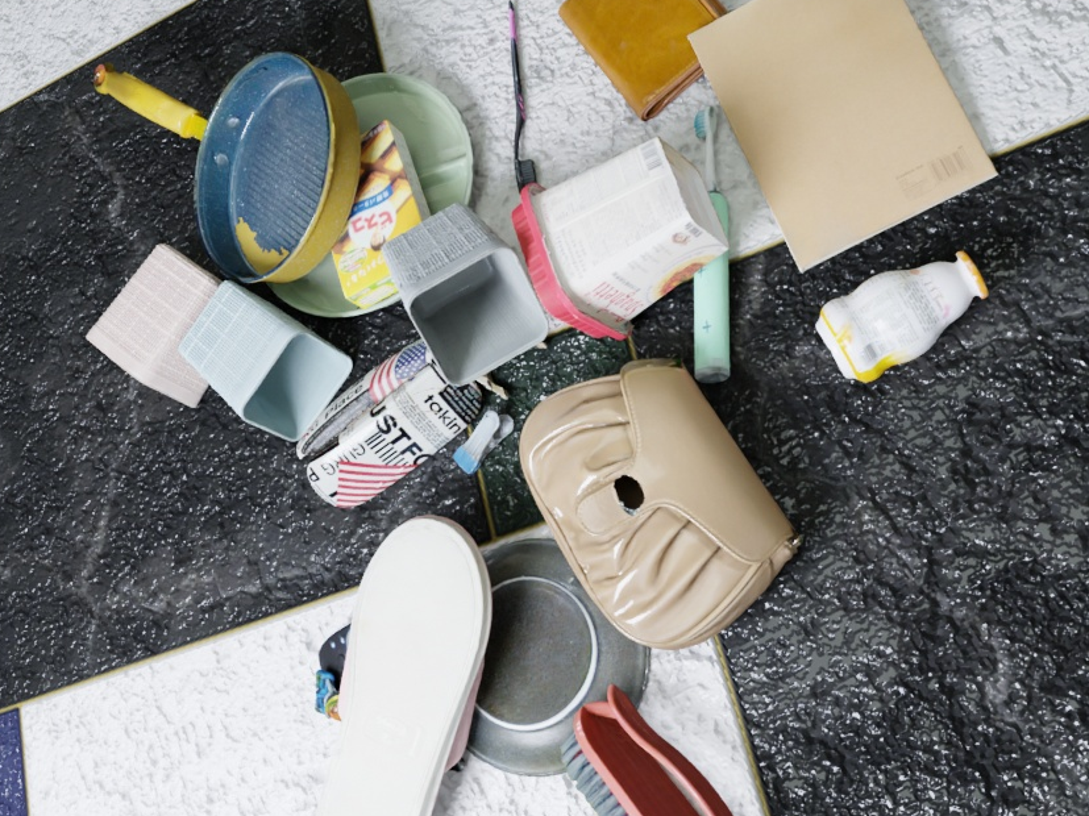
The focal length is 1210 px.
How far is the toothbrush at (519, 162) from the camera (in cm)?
103.5
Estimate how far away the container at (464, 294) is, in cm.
93.2
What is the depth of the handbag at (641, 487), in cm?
85.6
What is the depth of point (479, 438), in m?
0.961
